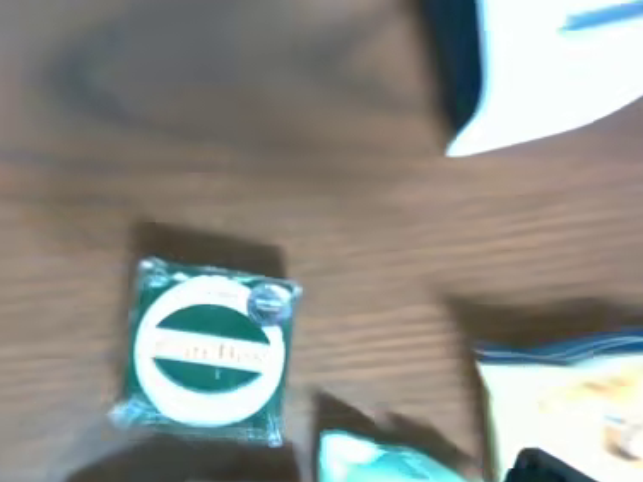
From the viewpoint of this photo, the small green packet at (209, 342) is 21.4 centimetres away.
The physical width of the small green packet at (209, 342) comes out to 6.1 centimetres.
